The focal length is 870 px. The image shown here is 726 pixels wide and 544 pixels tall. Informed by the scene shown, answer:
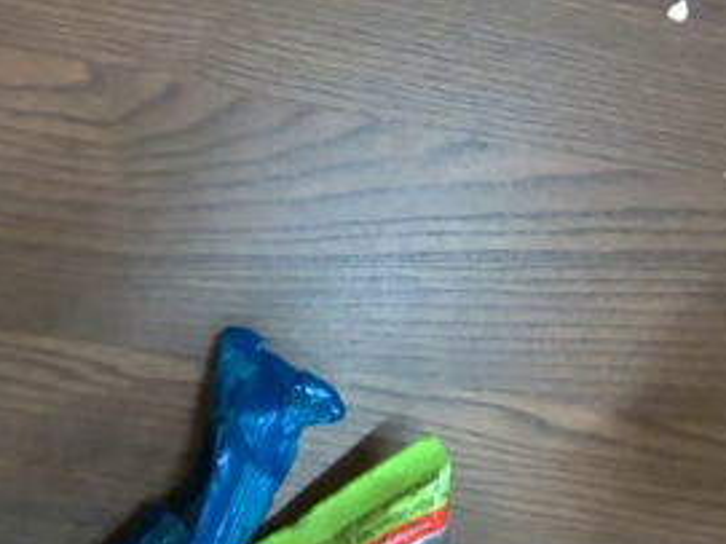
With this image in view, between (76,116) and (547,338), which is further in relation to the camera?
(547,338)

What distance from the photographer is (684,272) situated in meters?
0.433

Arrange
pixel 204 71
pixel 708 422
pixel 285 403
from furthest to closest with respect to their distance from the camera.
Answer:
pixel 708 422 > pixel 204 71 > pixel 285 403

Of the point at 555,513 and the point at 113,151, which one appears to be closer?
the point at 113,151

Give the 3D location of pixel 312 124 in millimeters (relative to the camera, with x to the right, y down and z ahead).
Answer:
(-24, -68, 403)

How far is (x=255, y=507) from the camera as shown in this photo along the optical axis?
0.354 metres

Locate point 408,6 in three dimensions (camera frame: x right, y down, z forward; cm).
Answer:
(2.1, -12.6, 41.2)

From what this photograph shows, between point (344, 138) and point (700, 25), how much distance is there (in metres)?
0.193

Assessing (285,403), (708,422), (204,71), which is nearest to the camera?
(285,403)

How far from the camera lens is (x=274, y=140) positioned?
399 mm

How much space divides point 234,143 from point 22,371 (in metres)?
0.137

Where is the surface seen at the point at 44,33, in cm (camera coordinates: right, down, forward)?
(-14.1, -10.5, 38.3)

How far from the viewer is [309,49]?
403 millimetres

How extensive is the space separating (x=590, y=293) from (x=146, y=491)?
228 mm

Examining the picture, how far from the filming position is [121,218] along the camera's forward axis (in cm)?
38.7

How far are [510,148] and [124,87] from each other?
0.595ft

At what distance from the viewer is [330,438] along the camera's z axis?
15.78 inches

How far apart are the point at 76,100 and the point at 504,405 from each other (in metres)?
0.242

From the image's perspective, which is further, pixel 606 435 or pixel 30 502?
pixel 606 435

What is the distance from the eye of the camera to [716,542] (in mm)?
433

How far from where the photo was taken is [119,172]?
38.7 cm

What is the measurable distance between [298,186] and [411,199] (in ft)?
0.175

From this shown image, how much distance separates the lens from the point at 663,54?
434 millimetres
